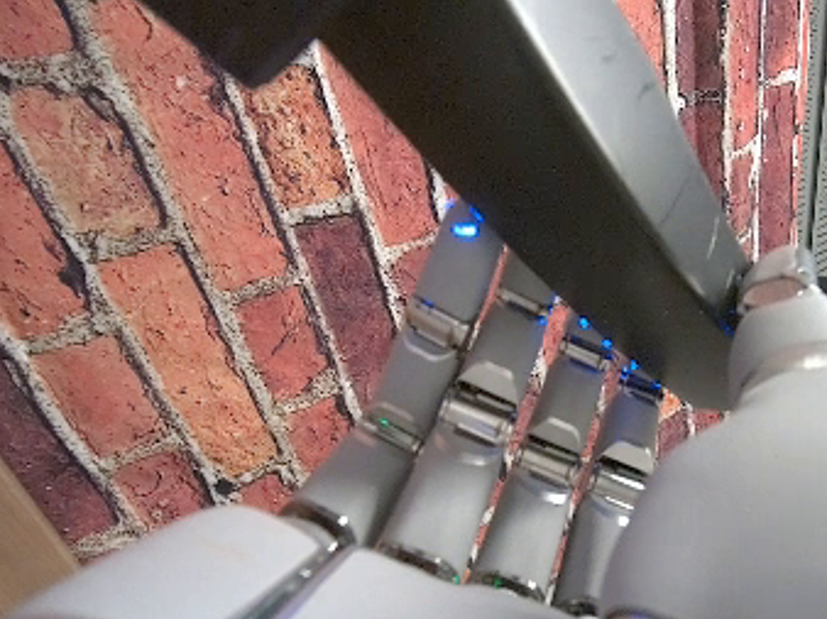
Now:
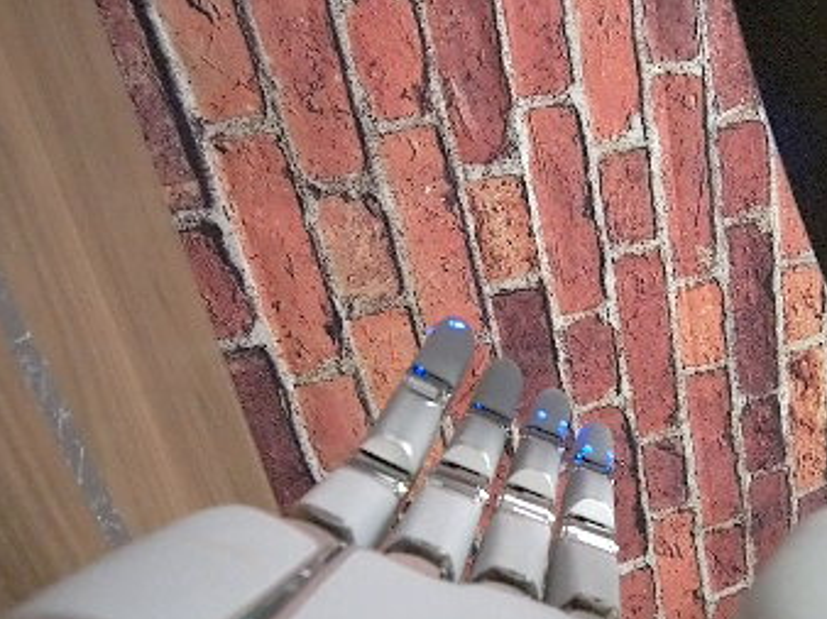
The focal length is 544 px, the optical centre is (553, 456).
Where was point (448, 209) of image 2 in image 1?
[216, 110]
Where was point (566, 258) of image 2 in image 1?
[384, 175]
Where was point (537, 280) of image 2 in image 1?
[350, 204]
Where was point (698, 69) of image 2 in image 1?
out of view
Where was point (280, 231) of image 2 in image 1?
out of view
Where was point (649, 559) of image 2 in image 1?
hidden
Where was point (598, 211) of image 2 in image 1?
hidden
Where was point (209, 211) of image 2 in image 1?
out of view
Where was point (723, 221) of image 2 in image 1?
hidden
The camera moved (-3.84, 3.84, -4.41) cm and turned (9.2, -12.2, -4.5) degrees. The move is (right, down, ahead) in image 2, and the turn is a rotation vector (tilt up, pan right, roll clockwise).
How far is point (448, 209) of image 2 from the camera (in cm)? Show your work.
Same point in image 1: (216, 110)
Lens distortion: small, but non-square pixels can throw off triangulation
Depth by eye ≈ 51.5 cm
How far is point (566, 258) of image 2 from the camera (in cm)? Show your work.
Same point in image 1: (384, 175)
Lens distortion: small, but non-square pixels can throw off triangulation
Depth by eye ≈ 55.7 cm
